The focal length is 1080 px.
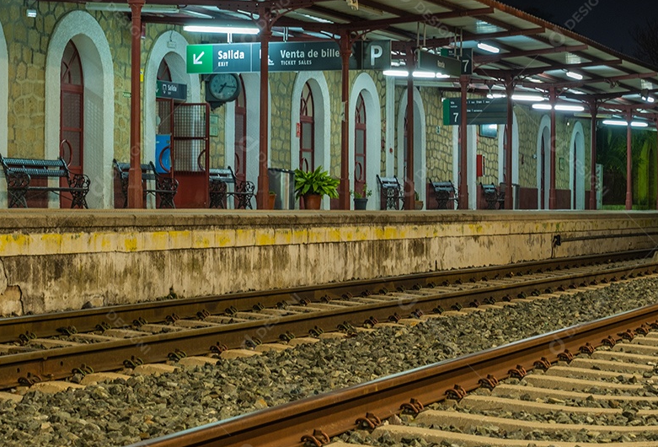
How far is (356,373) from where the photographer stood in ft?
23.6

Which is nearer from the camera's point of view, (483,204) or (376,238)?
(376,238)

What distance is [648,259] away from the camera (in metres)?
20.4

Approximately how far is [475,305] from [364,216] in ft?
10.5

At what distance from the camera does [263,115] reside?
17232mm

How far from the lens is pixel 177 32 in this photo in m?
19.9

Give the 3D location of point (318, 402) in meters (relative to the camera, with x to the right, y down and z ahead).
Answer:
(-0.05, 0.88, 5.25)

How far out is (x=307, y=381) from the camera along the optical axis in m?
6.86

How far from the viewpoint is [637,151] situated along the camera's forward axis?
47331mm

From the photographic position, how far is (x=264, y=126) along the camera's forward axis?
55.5ft

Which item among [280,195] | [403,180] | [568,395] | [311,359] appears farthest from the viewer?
[403,180]

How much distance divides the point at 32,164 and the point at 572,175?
27.7 m

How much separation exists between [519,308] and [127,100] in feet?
31.6

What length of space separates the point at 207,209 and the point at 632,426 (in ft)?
37.7

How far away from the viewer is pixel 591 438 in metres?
5.34

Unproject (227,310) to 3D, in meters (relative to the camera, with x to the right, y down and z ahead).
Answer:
(-0.98, 0.85, 10.44)

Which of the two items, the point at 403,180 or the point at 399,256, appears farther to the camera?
the point at 403,180

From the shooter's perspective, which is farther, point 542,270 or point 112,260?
point 542,270

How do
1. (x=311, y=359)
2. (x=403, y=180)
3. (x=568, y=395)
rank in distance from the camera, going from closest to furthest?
(x=568, y=395) < (x=311, y=359) < (x=403, y=180)

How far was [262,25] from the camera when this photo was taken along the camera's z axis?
16.5 m

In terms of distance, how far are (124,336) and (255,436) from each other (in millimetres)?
3888

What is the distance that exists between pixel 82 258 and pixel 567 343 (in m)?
4.68

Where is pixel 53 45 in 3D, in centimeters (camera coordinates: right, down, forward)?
(-435, -281, 1714)
